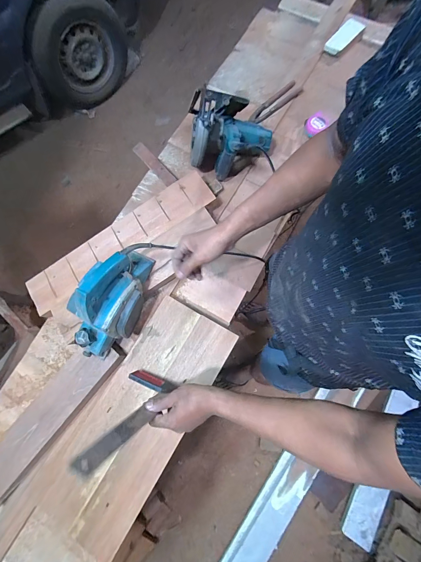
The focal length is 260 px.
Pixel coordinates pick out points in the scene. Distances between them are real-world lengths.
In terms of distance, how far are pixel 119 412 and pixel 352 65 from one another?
126.8 centimetres

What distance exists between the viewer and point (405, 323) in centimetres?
21.9

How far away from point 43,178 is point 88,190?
1.027 ft

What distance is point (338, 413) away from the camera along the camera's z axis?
0.376m

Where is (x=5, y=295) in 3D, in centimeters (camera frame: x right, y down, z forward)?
(-96.9, 6.8, 124.7)

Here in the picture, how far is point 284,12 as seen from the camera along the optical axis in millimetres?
975

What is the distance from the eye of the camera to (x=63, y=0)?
4.778 feet

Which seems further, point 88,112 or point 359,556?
point 88,112

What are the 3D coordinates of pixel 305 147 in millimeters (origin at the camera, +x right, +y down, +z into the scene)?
(164, -229, 456)

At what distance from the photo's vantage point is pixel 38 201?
1.852 metres

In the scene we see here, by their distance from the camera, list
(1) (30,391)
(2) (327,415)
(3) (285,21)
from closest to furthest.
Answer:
1. (2) (327,415)
2. (1) (30,391)
3. (3) (285,21)

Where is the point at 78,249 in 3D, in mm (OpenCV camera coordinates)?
(-369, -87, 739)

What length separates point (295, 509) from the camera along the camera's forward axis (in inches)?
47.28

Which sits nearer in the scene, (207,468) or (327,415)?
(327,415)

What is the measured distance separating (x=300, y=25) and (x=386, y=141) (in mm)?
1090

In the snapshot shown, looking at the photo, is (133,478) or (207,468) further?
(207,468)

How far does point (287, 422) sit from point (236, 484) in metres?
1.208

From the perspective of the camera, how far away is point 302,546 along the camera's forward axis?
4.166ft

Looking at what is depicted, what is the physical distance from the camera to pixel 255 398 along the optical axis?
1.469 feet

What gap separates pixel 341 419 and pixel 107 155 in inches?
84.02

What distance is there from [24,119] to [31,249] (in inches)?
35.08

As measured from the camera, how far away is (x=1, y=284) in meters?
1.891

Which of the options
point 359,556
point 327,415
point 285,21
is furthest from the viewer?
point 359,556
